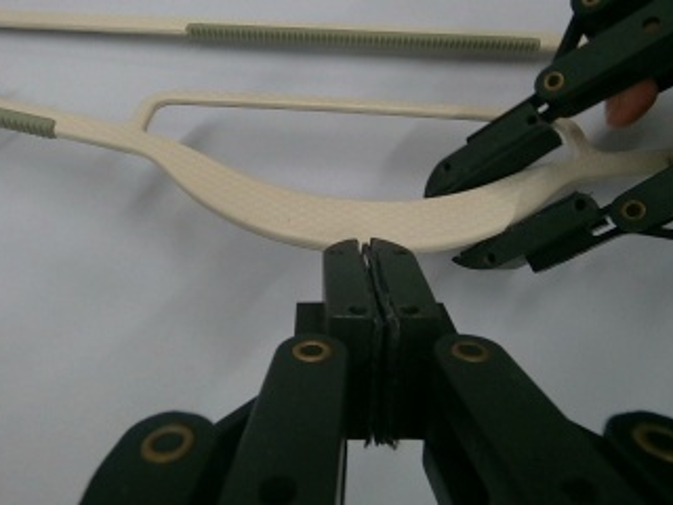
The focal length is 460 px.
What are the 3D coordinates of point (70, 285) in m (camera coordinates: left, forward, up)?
(0.095, 0.158, -0.012)

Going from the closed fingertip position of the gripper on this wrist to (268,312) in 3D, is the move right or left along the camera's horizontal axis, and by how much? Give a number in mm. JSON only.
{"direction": "left", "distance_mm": 29}

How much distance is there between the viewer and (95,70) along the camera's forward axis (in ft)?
0.63

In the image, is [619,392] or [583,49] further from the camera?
[619,392]

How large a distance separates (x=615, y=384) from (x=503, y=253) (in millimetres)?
74

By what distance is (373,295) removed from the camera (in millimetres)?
84

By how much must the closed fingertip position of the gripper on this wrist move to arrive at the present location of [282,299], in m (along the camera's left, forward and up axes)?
(0.024, 0.045, -0.009)

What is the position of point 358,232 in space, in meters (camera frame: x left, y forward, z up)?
(-0.005, 0.107, 0.005)

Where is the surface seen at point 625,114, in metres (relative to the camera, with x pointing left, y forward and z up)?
(-0.087, 0.141, 0.042)

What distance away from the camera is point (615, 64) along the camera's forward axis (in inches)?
4.76

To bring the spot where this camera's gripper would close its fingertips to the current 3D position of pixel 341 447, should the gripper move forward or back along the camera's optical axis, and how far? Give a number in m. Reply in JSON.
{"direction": "back", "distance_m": 0.061}

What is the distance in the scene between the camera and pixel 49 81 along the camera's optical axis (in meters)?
0.19

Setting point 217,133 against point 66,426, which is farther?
point 217,133

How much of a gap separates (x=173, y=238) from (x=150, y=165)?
0.107ft

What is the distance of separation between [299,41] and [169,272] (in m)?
0.12

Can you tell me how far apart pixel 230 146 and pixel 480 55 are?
4.57 inches

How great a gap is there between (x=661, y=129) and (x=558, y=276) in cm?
8.5

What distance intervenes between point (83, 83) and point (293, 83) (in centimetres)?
9.0

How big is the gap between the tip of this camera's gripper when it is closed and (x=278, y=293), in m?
0.05

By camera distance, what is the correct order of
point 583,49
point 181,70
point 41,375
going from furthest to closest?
point 181,70 > point 41,375 > point 583,49

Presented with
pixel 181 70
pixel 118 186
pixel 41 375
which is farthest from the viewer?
pixel 181 70

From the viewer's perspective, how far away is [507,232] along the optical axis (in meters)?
0.12

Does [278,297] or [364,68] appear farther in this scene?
[364,68]

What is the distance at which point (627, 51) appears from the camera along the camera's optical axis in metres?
0.12

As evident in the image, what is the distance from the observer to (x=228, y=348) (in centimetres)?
15.2

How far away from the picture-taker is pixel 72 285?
15.8 centimetres

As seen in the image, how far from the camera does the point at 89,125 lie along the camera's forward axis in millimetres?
141
